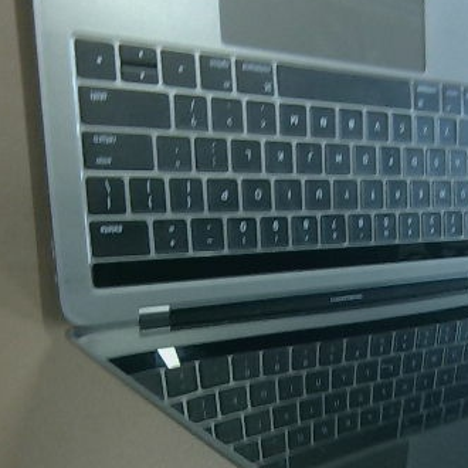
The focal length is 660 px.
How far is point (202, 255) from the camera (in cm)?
31.5
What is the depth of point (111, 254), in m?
0.289
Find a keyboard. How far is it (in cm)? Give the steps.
Pixel: (230, 165)
Opposite edges: (286, 64), (302, 268)
Size in the image = √((302 - 286)² + (268 - 64)²) = 205 px
True size ≈ 10.3 cm
Depth = focal length · true size / size in the image = 660 · 10.3 / 205 = 33.2 cm
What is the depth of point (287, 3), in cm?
33.0
